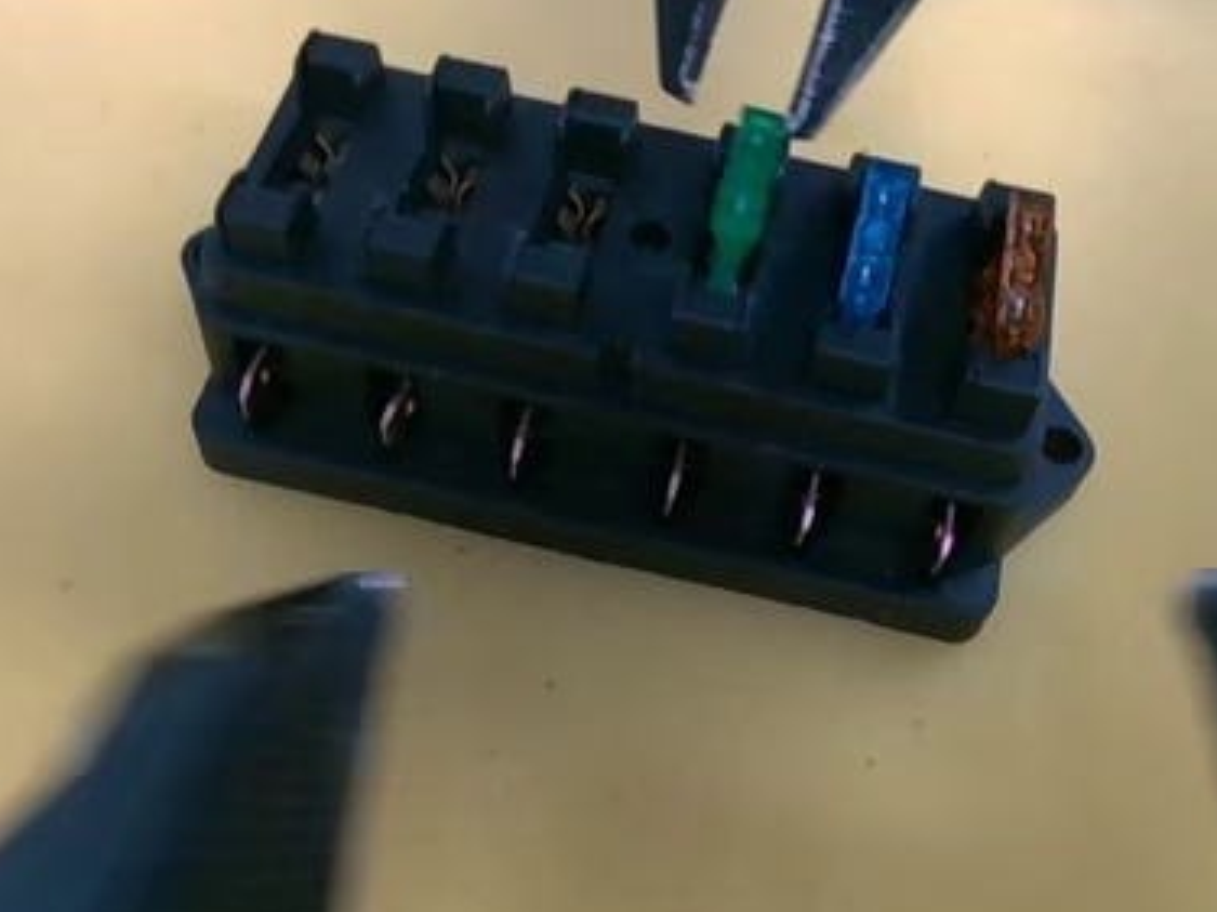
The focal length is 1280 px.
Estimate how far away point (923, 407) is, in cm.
13.2
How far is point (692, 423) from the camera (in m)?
0.134
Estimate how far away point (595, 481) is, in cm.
14.4
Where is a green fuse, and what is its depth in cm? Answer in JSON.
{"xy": [754, 157], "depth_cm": 13.3}
